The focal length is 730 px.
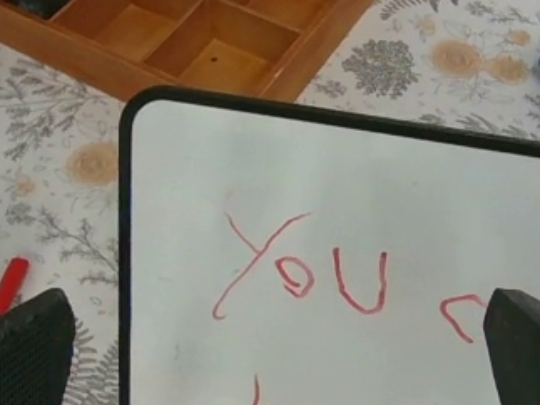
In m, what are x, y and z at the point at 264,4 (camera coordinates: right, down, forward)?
(-0.004, -0.162, 0.597)

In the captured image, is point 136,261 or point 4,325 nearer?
point 4,325

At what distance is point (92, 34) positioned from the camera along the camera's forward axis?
1.894ft

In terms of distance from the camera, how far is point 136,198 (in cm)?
31.9

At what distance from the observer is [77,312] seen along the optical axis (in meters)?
0.457

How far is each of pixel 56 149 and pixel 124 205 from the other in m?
0.231

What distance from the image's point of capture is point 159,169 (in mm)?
311

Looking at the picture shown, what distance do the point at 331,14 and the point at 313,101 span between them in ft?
0.214

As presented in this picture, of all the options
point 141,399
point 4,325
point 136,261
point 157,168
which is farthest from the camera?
point 141,399

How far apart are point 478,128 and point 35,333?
453mm

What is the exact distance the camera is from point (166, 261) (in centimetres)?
32.8

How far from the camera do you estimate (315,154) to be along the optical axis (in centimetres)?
29.3

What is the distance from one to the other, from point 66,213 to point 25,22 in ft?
0.508

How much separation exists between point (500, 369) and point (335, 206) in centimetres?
16.3

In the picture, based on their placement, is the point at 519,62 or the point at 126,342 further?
the point at 519,62

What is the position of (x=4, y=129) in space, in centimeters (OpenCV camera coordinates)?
(-19.7, -5.4, 54.2)

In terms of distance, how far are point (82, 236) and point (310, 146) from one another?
0.246 meters

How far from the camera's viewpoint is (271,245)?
312mm

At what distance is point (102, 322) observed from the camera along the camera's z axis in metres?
0.453

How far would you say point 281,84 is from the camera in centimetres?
51.7

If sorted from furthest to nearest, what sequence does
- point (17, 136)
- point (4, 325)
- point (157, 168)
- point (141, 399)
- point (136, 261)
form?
1. point (17, 136)
2. point (141, 399)
3. point (136, 261)
4. point (157, 168)
5. point (4, 325)

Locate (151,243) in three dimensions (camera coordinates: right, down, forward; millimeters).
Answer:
(-53, 19, 326)
